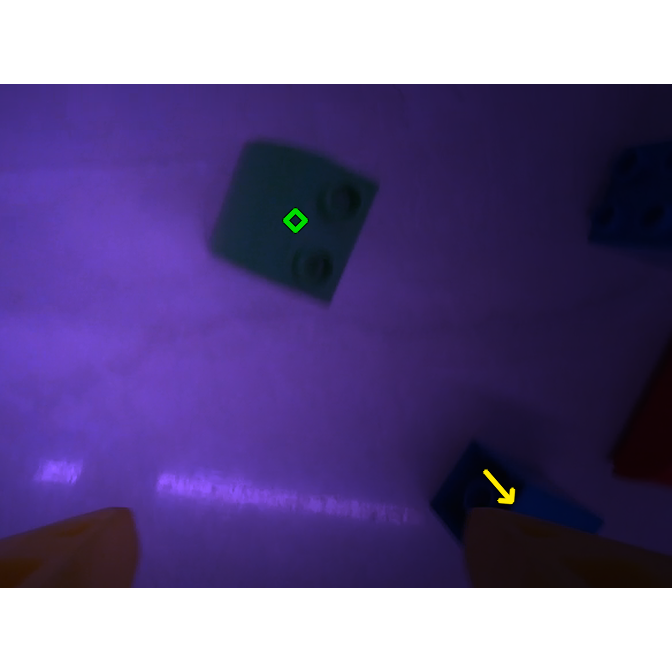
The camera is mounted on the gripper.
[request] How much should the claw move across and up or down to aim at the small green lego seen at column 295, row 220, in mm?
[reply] 1 mm to the left, 56 mm up
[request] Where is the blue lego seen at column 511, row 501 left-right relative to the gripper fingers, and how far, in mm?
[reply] 68 mm to the right
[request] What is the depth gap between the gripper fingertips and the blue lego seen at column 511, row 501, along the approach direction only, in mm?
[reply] ~42 mm
